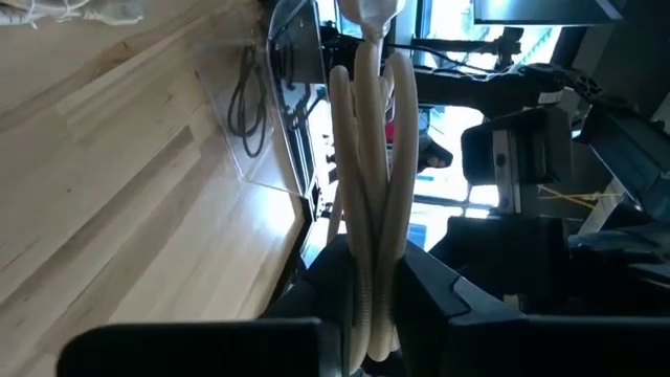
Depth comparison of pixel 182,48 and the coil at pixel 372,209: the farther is pixel 182,48.
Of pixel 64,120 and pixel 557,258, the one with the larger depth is pixel 64,120.
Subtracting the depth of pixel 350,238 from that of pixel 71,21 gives 6.1 in.
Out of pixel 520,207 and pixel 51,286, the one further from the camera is pixel 51,286.
